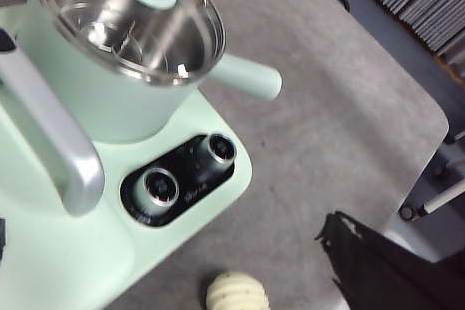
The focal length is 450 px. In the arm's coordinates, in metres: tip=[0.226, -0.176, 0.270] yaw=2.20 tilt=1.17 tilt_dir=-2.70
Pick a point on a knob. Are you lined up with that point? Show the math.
Knob: at (155, 191)
Spot straight below the gripper: below the image
Offset right in the image: about 0.063 m
Offset up in the image: about 0.139 m
Image right, in the arm's axes = (cos(yaw), sin(yaw)) = (cos(2.20), sin(2.20)) = (-0.589, 0.808)
Image up, in the arm's axes = (-sin(yaw), cos(yaw)) = (-0.808, -0.589)
Move = offset right * image right + offset up * image up = 0.063 * (-0.589, 0.808) + 0.139 * (-0.808, -0.589) = (-0.149, -0.031) m
Target = tip + move = (0.226, -0.176) + (-0.149, -0.031) = (0.077, -0.207) m
Distance to move = sqrt((-0.149)^2 + (-0.031)^2) = 0.152 m
Lined up (within 0.02 m)? 0.152 >= 0.02, so no
